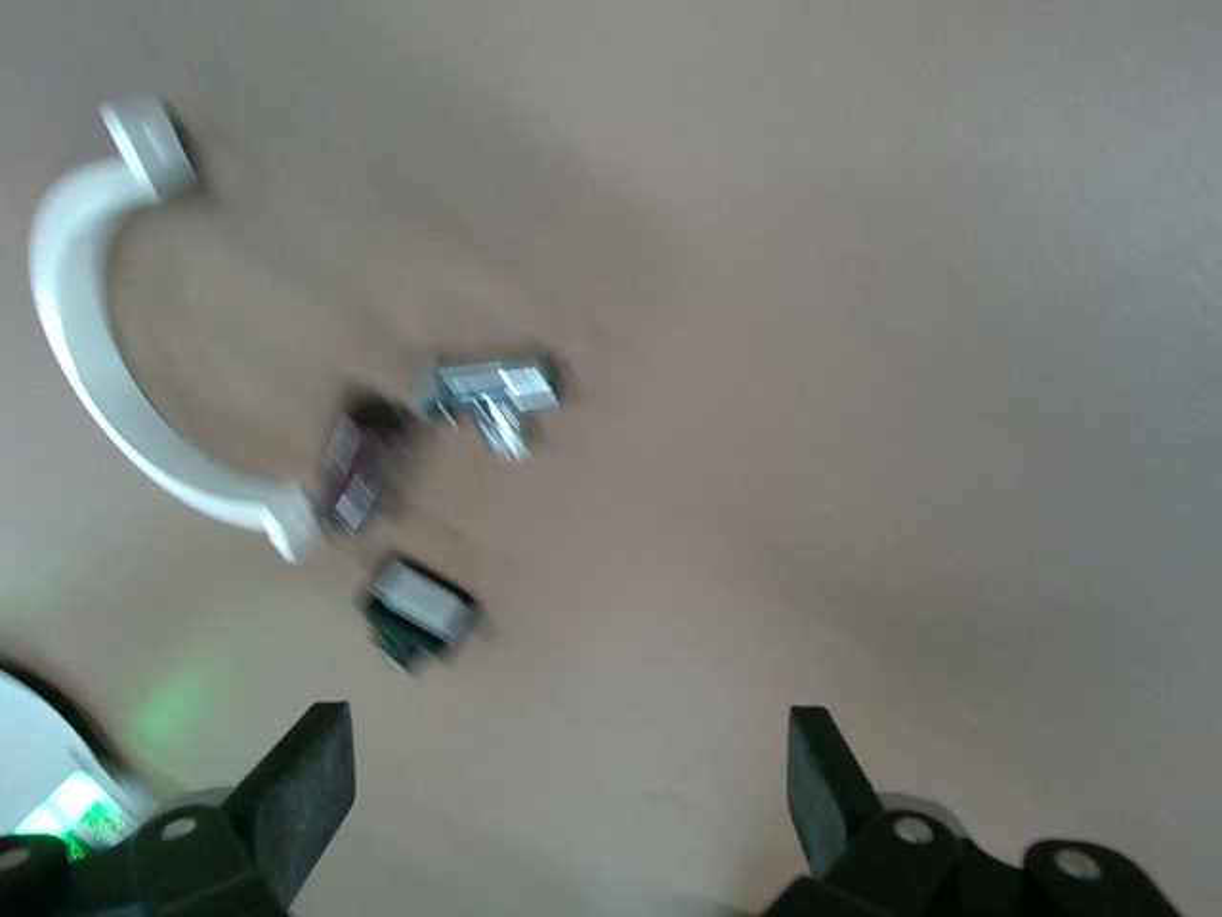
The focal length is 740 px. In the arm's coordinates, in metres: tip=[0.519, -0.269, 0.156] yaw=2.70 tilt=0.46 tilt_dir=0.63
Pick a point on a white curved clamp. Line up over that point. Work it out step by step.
White curved clamp: at (86, 205)
Spot straight below the gripper: (680, 434)
Gap right in the image ≈ -0.240 m
Gap up in the image ≈ 0.090 m
Image right, in the arm's axes = (cos(yaw), sin(yaw)) = (cos(2.70), sin(2.70)) = (-0.904, 0.427)
Image up, in the arm's axes = (-sin(yaw), cos(yaw)) = (-0.427, -0.904)
Move = gap right × image right + gap up × image up = -0.240 × (-0.904, 0.427) + 0.090 × (-0.427, -0.904) = (0.179, -0.184) m
Target = tip + move = (0.519, -0.269) + (0.179, -0.184) = (0.698, -0.453) m
Distance to move = √(0.179² + (-0.184)²) = 0.257 m
Already lined up (within 0.02 m)? 0.257 ≥ 0.02, so no
